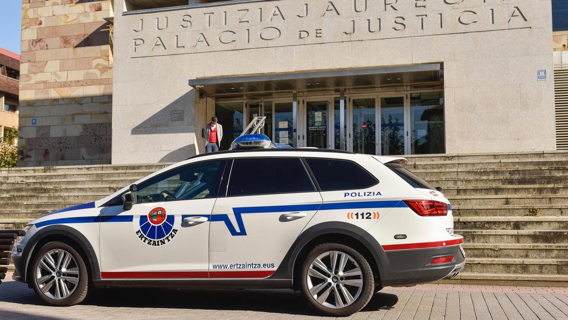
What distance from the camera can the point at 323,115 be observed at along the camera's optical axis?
19.5m

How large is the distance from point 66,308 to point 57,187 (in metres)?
8.72

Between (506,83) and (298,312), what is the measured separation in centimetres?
1326

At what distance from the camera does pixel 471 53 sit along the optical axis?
17.2 m

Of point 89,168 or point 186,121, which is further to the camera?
point 186,121

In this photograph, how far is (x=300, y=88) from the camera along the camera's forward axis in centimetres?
1897

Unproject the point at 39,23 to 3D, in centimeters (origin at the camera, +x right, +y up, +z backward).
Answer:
(-1067, 594, -2481)

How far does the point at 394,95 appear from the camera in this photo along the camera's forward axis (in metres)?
19.0

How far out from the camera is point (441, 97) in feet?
61.1

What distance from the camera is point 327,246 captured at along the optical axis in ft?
18.6

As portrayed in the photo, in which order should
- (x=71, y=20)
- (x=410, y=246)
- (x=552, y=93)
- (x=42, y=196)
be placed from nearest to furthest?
(x=410, y=246)
(x=42, y=196)
(x=552, y=93)
(x=71, y=20)

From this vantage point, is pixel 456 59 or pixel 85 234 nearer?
pixel 85 234

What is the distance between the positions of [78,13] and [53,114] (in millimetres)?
4457

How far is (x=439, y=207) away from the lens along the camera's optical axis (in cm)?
564

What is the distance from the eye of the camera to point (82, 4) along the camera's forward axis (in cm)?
2438

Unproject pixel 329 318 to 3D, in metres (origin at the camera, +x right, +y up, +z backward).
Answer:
(0.44, -1.55, -5.60)

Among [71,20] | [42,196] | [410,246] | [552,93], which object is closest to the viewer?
[410,246]

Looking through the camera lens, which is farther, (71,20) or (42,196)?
(71,20)

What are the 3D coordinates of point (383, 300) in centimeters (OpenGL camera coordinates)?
(115, -163, -663)

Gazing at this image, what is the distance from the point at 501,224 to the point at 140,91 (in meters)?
14.0

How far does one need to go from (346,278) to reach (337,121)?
14024 mm

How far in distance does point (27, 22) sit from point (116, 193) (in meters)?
21.8

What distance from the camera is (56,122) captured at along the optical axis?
24.5m
